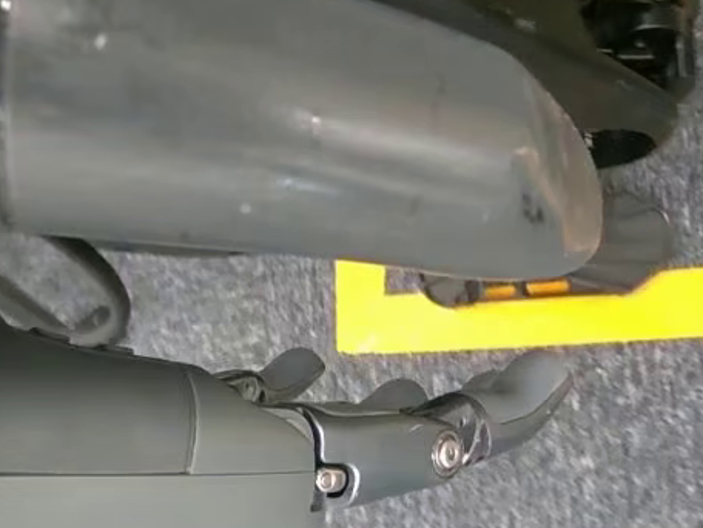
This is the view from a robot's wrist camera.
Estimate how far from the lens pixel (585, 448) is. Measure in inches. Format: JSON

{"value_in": 24.0}

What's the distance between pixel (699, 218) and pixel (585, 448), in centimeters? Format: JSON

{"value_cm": 23.8}

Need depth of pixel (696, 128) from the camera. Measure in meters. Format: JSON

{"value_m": 0.607}

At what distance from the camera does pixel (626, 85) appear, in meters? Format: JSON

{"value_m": 0.208}

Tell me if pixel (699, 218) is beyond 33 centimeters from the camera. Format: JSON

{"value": true}

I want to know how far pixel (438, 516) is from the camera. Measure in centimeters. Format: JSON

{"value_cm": 67.1}

